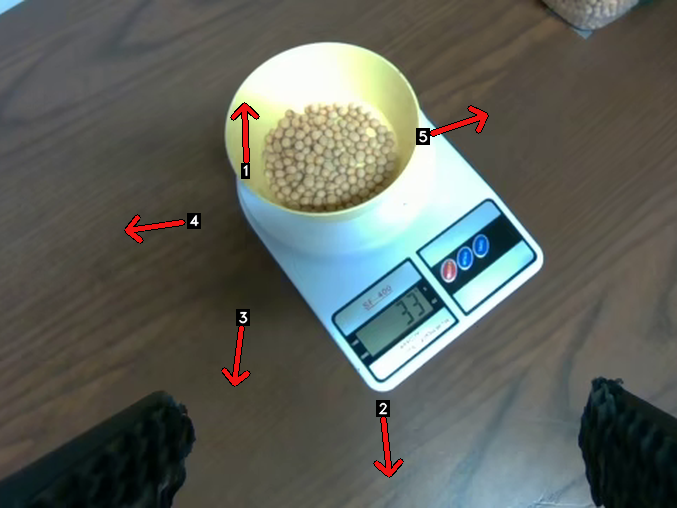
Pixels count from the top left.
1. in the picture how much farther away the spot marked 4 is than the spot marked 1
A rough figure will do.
0.07 m
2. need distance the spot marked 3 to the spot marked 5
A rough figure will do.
0.28 m
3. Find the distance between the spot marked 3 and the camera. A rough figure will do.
0.32 m
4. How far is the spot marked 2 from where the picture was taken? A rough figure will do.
0.29 m
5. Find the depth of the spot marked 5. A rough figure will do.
0.36 m
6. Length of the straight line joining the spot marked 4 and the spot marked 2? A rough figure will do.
0.26 m
